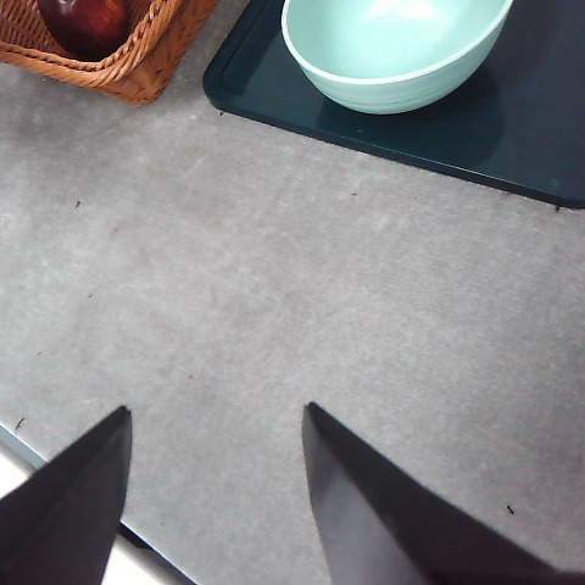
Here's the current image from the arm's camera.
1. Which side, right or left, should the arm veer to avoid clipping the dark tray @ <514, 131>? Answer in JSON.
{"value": "left"}
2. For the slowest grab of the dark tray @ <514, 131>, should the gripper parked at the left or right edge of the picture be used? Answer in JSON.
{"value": "left"}
